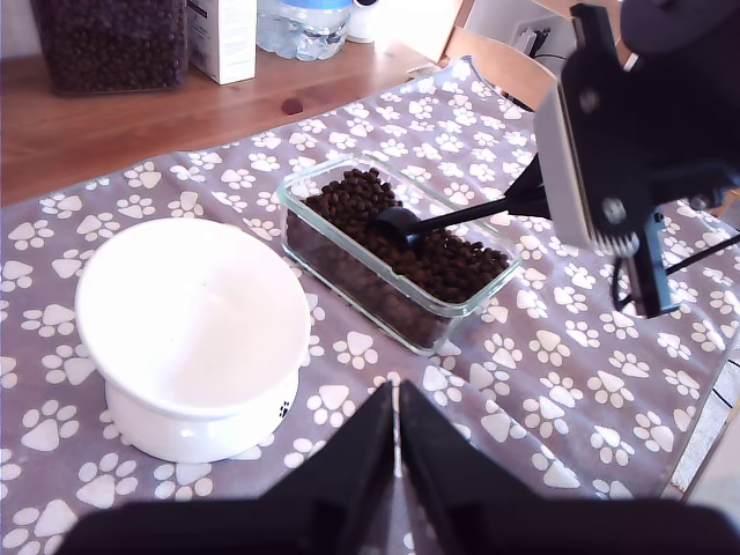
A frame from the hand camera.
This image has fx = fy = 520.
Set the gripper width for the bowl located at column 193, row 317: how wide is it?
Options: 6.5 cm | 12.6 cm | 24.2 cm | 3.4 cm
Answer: 12.6 cm
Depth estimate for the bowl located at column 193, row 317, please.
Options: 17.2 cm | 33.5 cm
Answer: 33.5 cm
